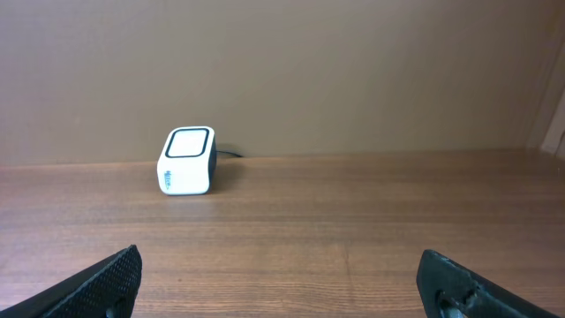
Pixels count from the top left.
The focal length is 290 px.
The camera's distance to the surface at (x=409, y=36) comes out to 21.2 inches.
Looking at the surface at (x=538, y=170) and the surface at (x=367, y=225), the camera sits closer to the surface at (x=367, y=225).
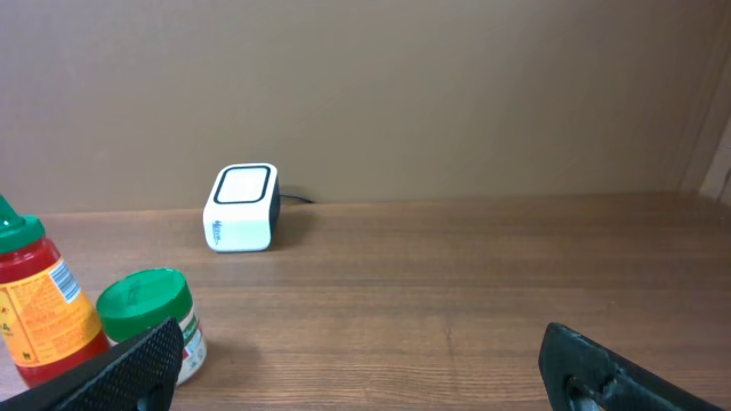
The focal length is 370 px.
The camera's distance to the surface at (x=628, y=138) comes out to 23.3 inches.
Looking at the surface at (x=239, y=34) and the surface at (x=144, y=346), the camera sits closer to the surface at (x=144, y=346).
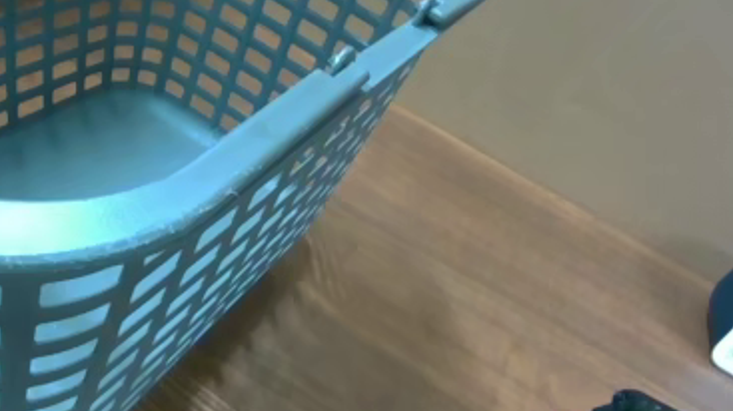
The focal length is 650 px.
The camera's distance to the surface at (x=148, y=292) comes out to 8.6 inches.
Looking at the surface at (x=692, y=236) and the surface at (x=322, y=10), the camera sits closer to the surface at (x=322, y=10).
